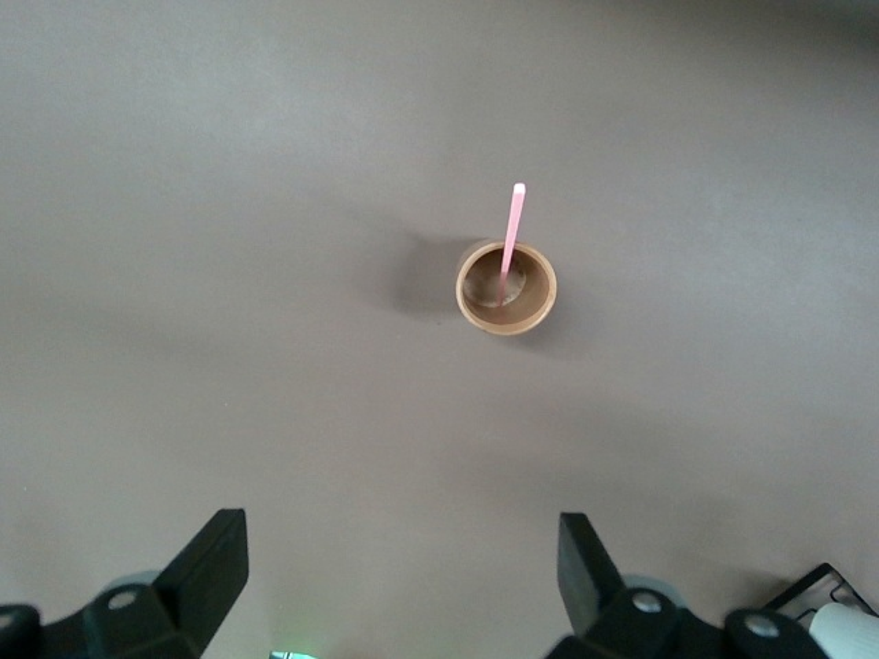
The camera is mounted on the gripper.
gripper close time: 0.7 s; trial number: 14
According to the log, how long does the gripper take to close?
The gripper takes 0.7 s to close.
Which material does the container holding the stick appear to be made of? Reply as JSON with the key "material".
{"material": "wood or bamboo"}
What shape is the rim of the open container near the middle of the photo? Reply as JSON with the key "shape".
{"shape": "round"}
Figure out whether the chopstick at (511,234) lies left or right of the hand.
Easy: right.
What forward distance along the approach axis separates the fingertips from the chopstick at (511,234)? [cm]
The chopstick at (511,234) is 25.5 centimetres ahead.
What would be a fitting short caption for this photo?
Pink stick in a tan cup
